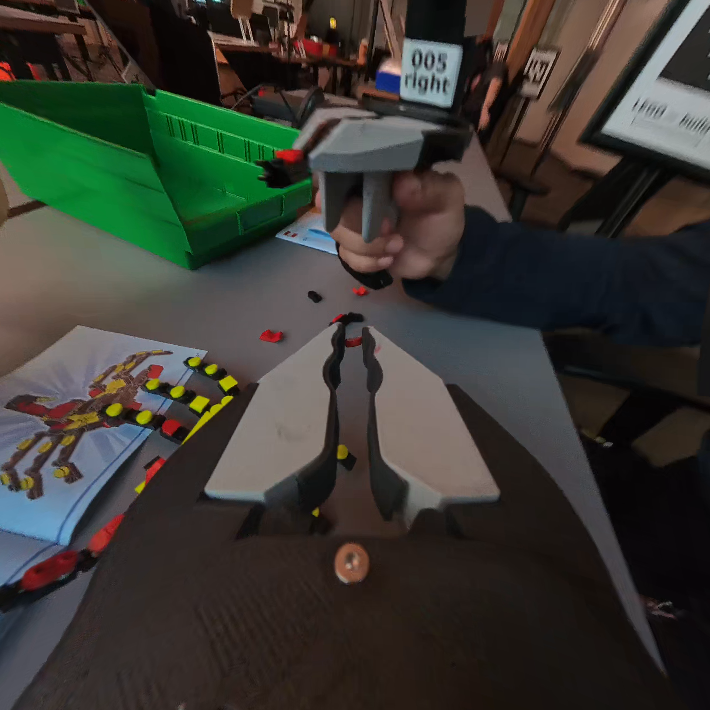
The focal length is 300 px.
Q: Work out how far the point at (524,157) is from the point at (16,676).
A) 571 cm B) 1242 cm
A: A)
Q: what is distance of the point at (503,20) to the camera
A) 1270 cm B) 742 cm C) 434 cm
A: C)
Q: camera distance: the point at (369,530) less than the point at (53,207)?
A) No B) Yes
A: B)
